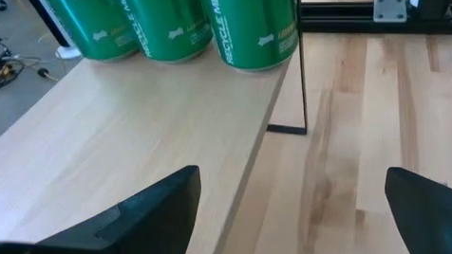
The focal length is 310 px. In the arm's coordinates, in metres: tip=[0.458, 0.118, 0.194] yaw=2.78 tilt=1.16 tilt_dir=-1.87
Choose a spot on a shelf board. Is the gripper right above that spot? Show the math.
Shelf board: pixel (130, 133)
Going straight down, the gripper lands: below the picture
Error right in the picture ≈ -0.112 m
Error up in the picture ≈ 0.083 m
Picture right, in the arm's axes = (cos(yaw), sin(yaw)) = (cos(2.78), sin(2.78)) = (-0.935, 0.354)
Picture up, in the arm's axes = (-sin(yaw), cos(yaw)) = (-0.354, -0.935)
Move = error right * picture right + error up * picture up = -0.112 * (-0.935, 0.354) + 0.083 * (-0.354, -0.935) = (0.075, -0.117) m
New position = tip + move = (0.458, 0.118) + (0.075, -0.117) = (0.533, 0.001) m
Length of the move = sqrt(0.075^2 + (-0.117)^2) = 0.139 m
Lined up (within 0.02 m)? 0.139 >= 0.02, so no
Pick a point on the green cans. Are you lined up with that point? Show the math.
Green cans: pixel (243, 9)
Going straight down, the gripper lands: below the picture
Error right in the picture ≈ -0.024 m
Error up in the picture ≈ 0.129 m
Picture right, in the arm's axes = (cos(yaw), sin(yaw)) = (cos(2.78), sin(2.78)) = (-0.935, 0.354)
Picture up, in the arm's axes = (-sin(yaw), cos(yaw)) = (-0.354, -0.935)
Move = error right * picture right + error up * picture up = -0.024 * (-0.935, 0.354) + 0.129 * (-0.354, -0.935) = (-0.023, -0.129) m
New position = tip + move = (0.458, 0.118) + (-0.023, -0.129) = (0.435, -0.011) m
Length of the move = sqrt((-0.023)^2 + (-0.129)^2) = 0.131 m
Lined up (within 0.02 m)? 0.131 >= 0.02, so no
